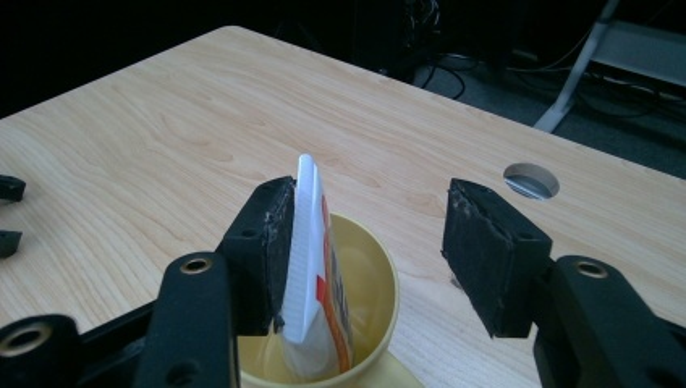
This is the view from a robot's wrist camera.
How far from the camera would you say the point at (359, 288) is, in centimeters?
18.4
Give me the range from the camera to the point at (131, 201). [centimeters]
32.8
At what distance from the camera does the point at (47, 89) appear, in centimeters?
79.3
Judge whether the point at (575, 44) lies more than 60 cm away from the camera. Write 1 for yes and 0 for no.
1
